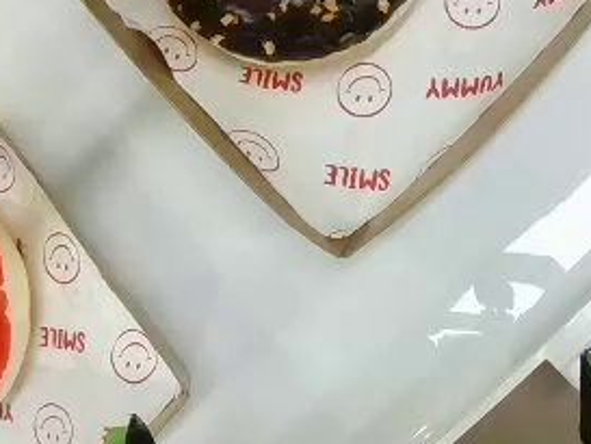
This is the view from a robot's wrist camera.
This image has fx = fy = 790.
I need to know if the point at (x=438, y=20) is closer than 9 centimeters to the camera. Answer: no
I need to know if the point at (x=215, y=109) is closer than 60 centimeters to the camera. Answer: yes
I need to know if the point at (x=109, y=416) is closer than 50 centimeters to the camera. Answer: yes
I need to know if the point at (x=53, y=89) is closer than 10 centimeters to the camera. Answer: no
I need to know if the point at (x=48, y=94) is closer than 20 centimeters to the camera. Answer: no
